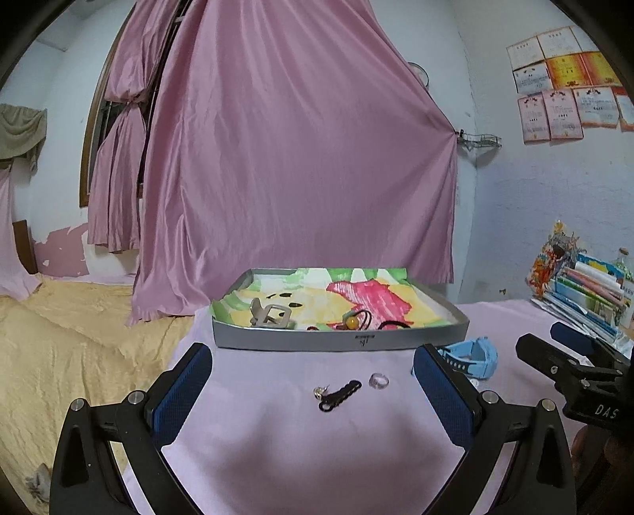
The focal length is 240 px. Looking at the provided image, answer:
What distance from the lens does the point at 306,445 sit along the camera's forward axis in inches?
6.29

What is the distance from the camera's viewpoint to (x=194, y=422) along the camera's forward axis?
0.537 ft

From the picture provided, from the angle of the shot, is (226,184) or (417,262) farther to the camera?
(417,262)

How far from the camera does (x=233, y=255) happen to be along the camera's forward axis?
3.232 feet

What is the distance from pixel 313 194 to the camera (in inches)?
41.10

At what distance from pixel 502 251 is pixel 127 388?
1694 mm

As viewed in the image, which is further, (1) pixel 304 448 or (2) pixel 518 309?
(2) pixel 518 309

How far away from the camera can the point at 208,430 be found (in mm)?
160

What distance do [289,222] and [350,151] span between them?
0.442 metres

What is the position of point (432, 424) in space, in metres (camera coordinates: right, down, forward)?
(0.110, 0.137, 0.175)

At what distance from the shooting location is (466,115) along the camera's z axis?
3.497 feet

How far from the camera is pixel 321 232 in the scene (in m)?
1.088

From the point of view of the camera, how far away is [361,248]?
113.4 centimetres

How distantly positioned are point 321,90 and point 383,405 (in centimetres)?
125.0

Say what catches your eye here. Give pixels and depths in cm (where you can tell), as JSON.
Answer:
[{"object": "pink curtain", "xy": [301, 158], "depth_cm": 99.9}, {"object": "grey tray", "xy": [340, 341], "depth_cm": 27.4}, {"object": "clear ring", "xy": [378, 381]}, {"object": "small earring", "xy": [318, 391], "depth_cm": 21.6}, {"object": "yellow cover", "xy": [71, 336]}, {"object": "black hair clip", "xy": [338, 393], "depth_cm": 21.6}]

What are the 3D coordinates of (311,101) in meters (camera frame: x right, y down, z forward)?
(-0.008, -0.830, 0.941)

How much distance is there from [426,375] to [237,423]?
16.2 cm

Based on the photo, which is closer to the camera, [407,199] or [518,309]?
[518,309]
